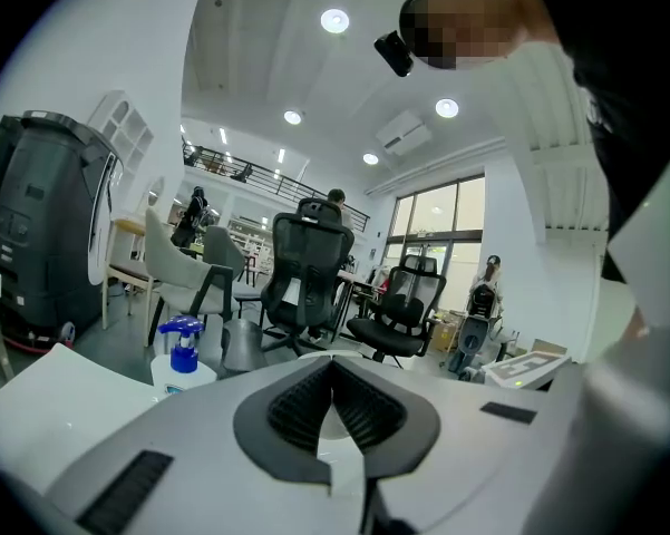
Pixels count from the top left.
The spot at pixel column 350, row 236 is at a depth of 36.5 in.
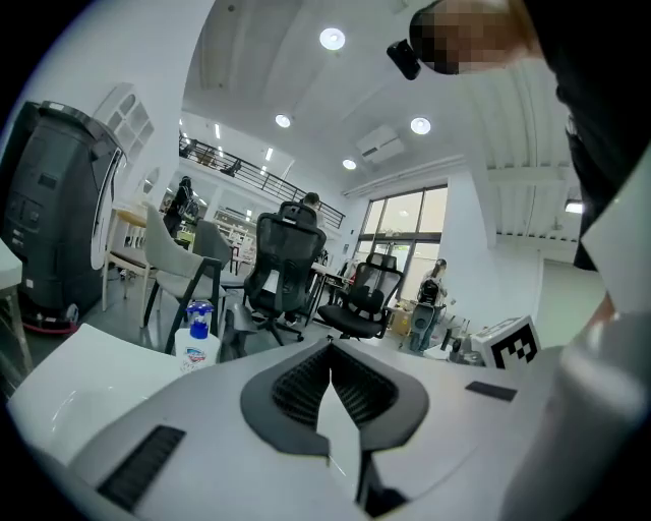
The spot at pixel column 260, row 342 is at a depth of 44.5 in.
